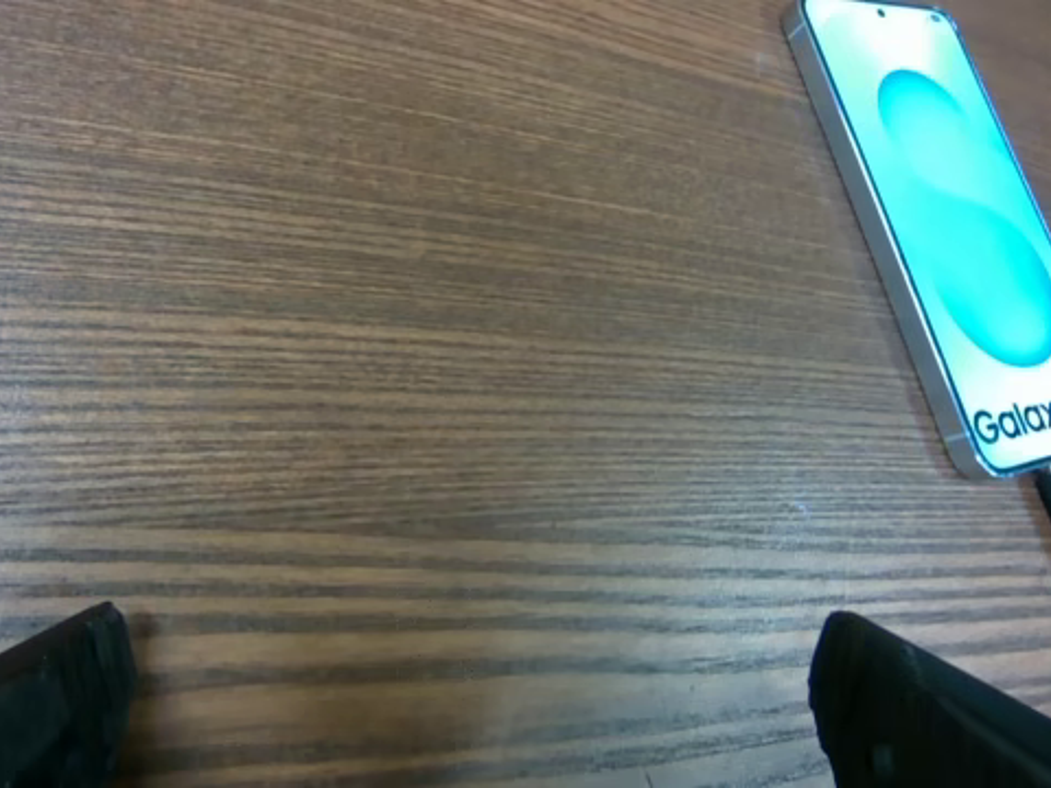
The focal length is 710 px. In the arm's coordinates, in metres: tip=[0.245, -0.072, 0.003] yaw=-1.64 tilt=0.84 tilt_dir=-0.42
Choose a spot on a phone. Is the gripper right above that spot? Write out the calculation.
Phone: at (1028, 401)
Going straight down, the gripper lands at: (419, 643)
Offset right in the image ≈ 0.162 m
Offset up in the image ≈ 0.060 m
Image right, in the arm's axes = (cos(yaw), sin(yaw)) = (cos(-1.64), sin(-1.64)) = (-0.069, -0.998)
Image up, in the arm's axes = (-sin(yaw), cos(yaw)) = (0.998, -0.069)
Move = offset right × image right + offset up × image up = 0.162 × (-0.069, -0.998) + 0.060 × (0.998, -0.069) = (0.049, -0.166) m
Goal = tip + move = (0.245, -0.072) + (0.049, -0.166) = (0.294, -0.238) m
Length of the move = √(0.049² + (-0.166)²) = 0.173 m
Lined up (within 0.02 m)? 0.173 ≥ 0.02, so no
